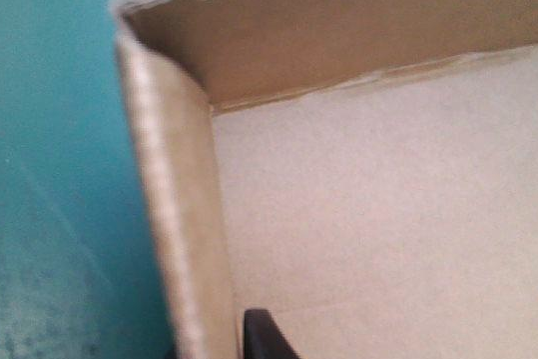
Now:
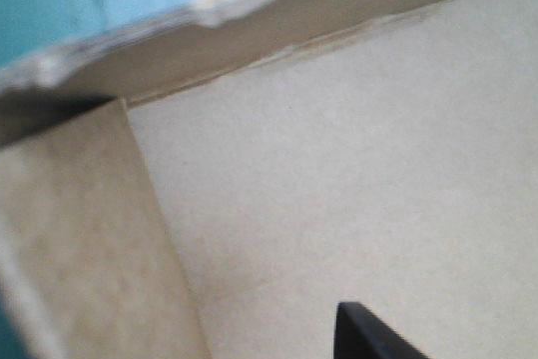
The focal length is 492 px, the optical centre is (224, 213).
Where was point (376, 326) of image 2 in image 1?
on the gripper
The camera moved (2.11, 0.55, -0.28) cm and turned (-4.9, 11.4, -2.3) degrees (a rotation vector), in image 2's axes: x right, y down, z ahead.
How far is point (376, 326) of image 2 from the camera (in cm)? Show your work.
In image 1: it moves with the camera, so can't triangulate
Estimated depth ≈ 10.2 cm
